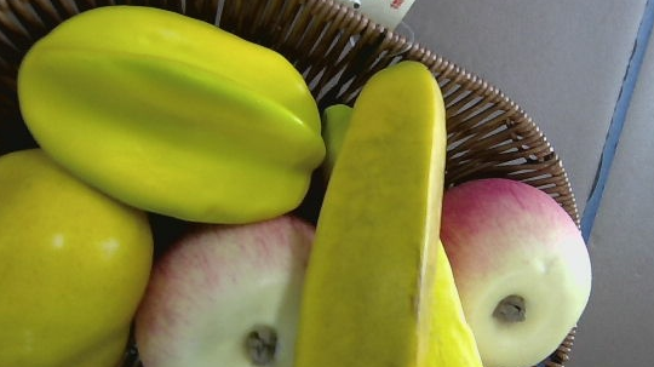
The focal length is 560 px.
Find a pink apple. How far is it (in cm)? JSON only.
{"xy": [516, 250], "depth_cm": 21.8}
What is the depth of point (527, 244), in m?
0.22
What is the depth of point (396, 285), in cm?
16.4
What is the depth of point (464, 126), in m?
0.26
